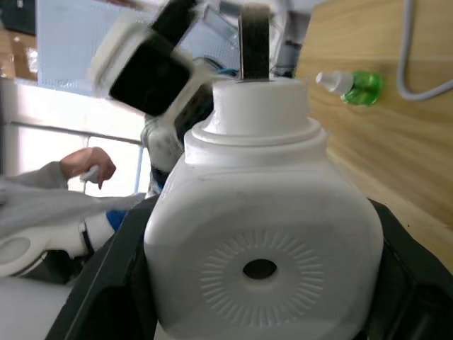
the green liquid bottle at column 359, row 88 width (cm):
4
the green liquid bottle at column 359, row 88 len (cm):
7
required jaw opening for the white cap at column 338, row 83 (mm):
25
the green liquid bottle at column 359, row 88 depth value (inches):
14
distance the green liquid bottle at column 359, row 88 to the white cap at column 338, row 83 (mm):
28
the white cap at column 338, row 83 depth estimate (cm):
34
